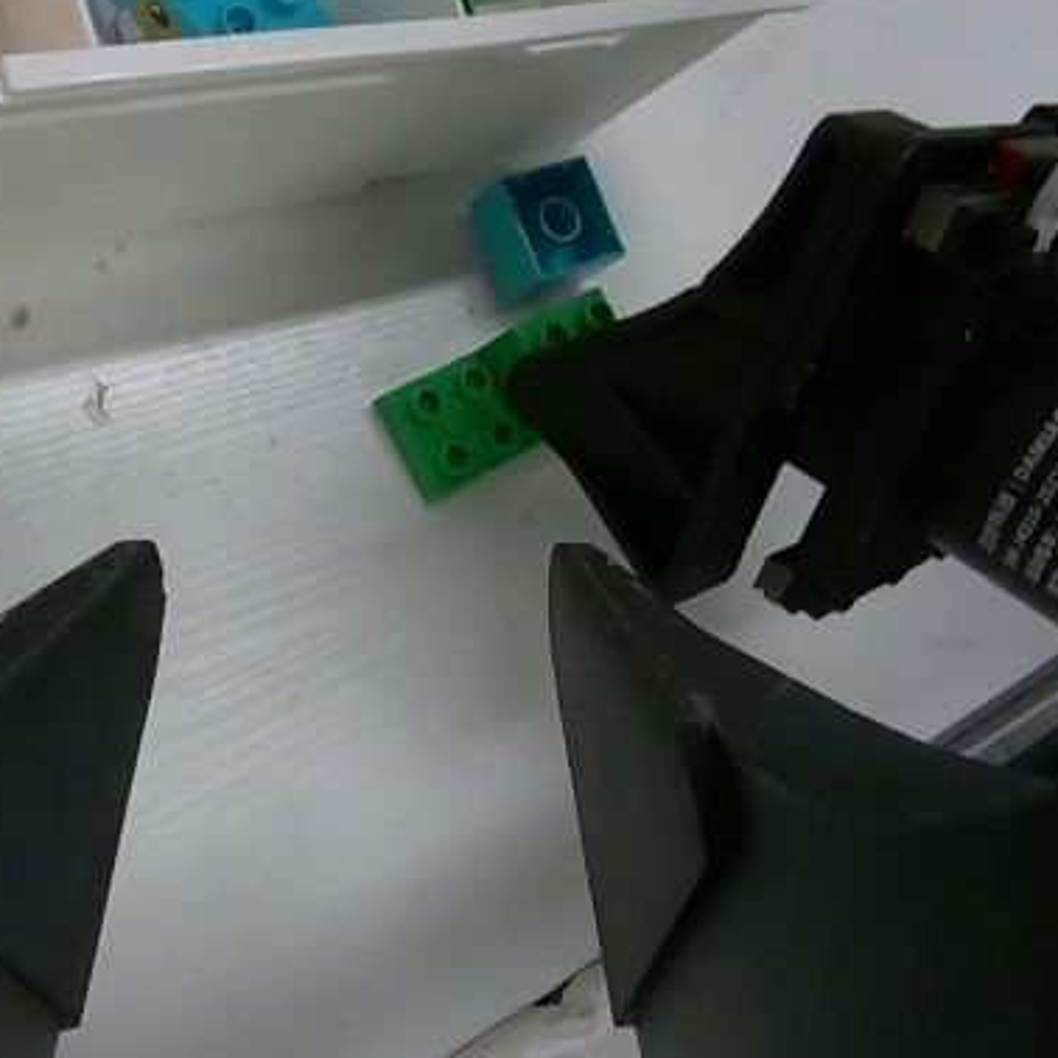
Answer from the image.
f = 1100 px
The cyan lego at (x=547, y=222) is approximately 38 mm in width.
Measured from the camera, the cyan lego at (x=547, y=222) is 316 mm away.
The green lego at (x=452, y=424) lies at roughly 294 mm from the camera.
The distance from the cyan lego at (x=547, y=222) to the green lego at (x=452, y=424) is 69 mm.
